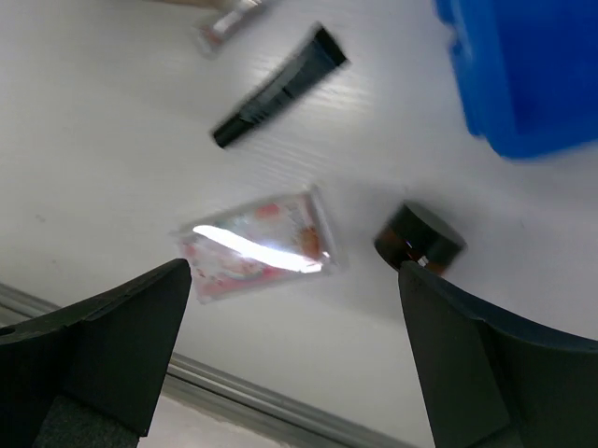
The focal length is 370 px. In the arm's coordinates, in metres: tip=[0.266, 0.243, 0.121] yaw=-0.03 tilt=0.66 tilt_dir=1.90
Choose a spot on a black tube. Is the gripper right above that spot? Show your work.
Black tube: at (320, 56)
Where the gripper would land: (341, 210)
Gap right in the picture ~ -0.012 m
Gap up in the picture ~ 0.096 m
Picture right, in the arm's axes = (cos(yaw), sin(yaw)) = (cos(-0.03), sin(-0.03)) = (1.000, -0.030)
Picture up, in the arm's axes = (-sin(yaw), cos(yaw)) = (0.030, 1.000)
Move = gap right * picture right + gap up * picture up = -0.012 * (1.000, -0.030) + 0.096 * (0.030, 1.000) = (-0.009, 0.096) m
New position = tip + move = (0.266, 0.243) + (-0.009, 0.096) = (0.257, 0.339) m
Distance to move = sqrt((-0.009)**2 + 0.096**2) = 0.096 m
Lined up (within 0.02 m)? 0.096 >= 0.02, so no
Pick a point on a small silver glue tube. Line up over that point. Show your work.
Small silver glue tube: at (212, 33)
Where the gripper would land: (341, 210)
Gap right in the picture ~ -0.085 m
Gap up in the picture ~ 0.114 m
Picture right, in the arm's axes = (cos(yaw), sin(yaw)) = (cos(-0.03), sin(-0.03)) = (1.000, -0.030)
Picture up, in the arm's axes = (-sin(yaw), cos(yaw)) = (0.030, 1.000)
Move = gap right * picture right + gap up * picture up = -0.085 * (1.000, -0.030) + 0.114 * (0.030, 1.000) = (-0.082, 0.117) m
New position = tip + move = (0.266, 0.243) + (-0.082, 0.117) = (0.184, 0.360) m
Distance to move = sqrt((-0.082)**2 + 0.117**2) = 0.143 m
Lined up before moving (within 0.02 m)? 0.143 >= 0.02, so no
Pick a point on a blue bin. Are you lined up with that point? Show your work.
Blue bin: at (524, 55)
Where the gripper would land: (341, 210)
Gap right in the picture ~ 0.099 m
Gap up in the picture ~ 0.093 m
Picture right, in the arm's axes = (cos(yaw), sin(yaw)) = (cos(-0.03), sin(-0.03)) = (1.000, -0.030)
Picture up, in the arm's axes = (-sin(yaw), cos(yaw)) = (0.030, 1.000)
Move = gap right * picture right + gap up * picture up = 0.099 * (1.000, -0.030) + 0.093 * (0.030, 1.000) = (0.102, 0.090) m
New position = tip + move = (0.266, 0.243) + (0.102, 0.090) = (0.368, 0.333) m
Distance to move = sqrt(0.102**2 + 0.090**2) = 0.136 m
Lined up (within 0.02 m)? 0.136 >= 0.02, so no
